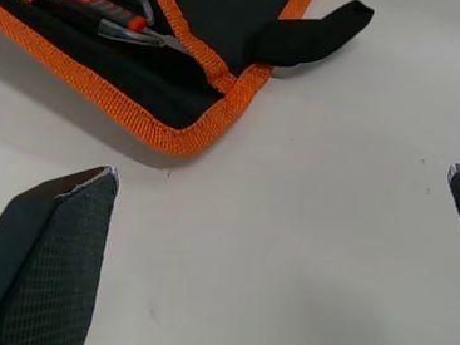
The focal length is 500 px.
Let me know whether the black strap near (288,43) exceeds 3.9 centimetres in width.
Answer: no
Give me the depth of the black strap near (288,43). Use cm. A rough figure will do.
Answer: 19 centimetres
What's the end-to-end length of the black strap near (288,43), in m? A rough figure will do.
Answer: 0.05 metres
